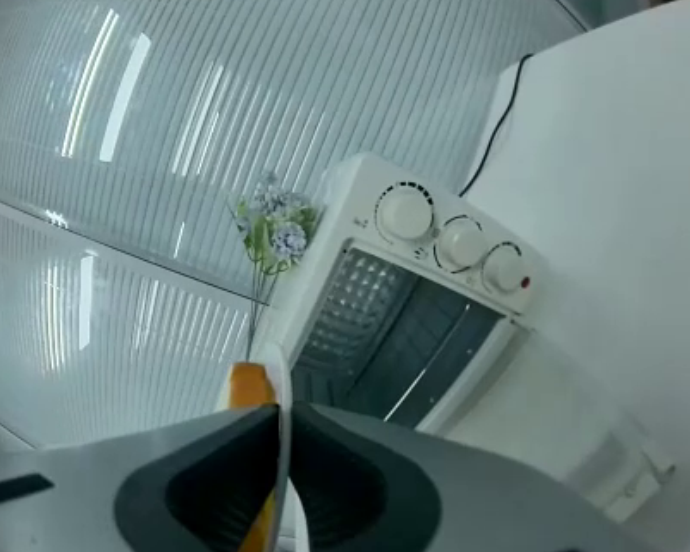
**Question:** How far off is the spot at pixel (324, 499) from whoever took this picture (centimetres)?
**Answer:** It's about 7.8 centimetres away.

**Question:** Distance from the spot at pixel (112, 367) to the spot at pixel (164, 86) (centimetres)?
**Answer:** approx 69.6 centimetres

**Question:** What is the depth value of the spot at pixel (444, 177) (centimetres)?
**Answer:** 51.9 centimetres.

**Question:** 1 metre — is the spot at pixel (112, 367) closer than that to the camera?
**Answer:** yep

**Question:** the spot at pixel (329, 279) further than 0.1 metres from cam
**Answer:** yep

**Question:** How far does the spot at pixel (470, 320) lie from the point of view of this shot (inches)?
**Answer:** Approximately 13.0 inches.

